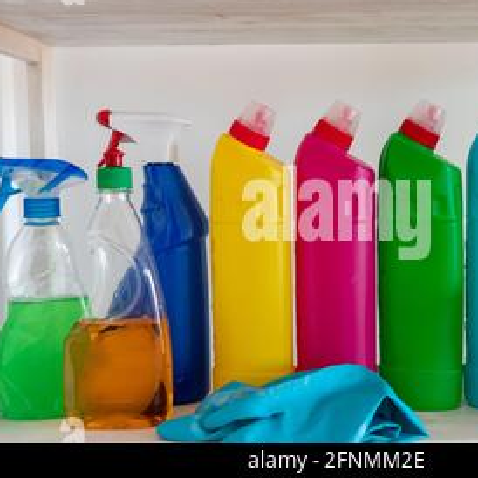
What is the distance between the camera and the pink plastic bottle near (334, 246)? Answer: 114.9 centimetres.
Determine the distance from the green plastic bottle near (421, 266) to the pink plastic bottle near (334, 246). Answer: 8.4 centimetres.
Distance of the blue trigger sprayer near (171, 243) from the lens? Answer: 116.7 centimetres.
